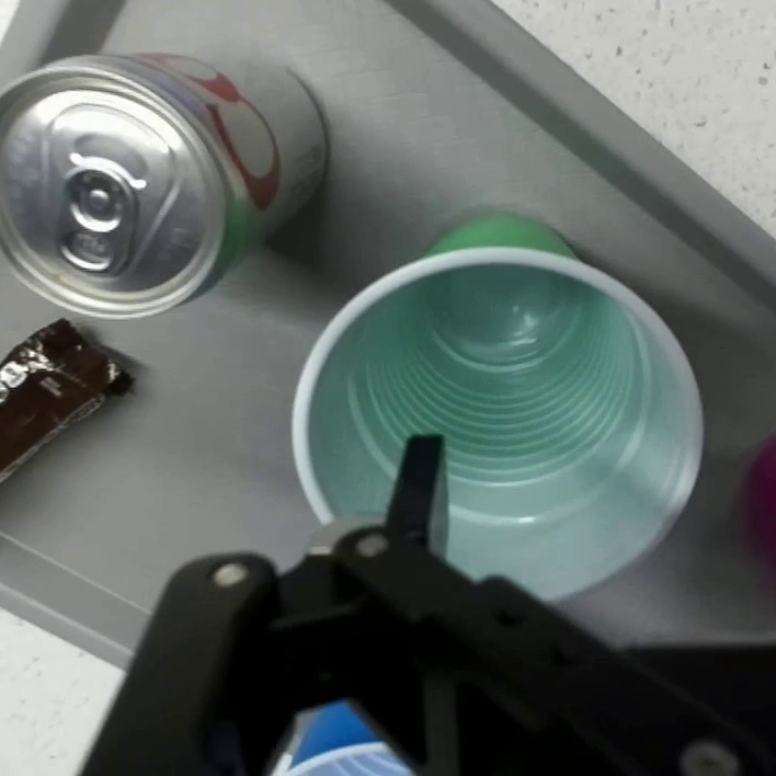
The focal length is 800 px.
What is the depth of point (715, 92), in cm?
26.5
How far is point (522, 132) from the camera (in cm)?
27.0
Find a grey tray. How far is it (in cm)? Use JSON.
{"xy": [209, 425], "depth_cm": 31.4}
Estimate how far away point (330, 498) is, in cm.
18.4
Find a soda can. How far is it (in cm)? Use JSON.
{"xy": [130, 190], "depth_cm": 17.0}
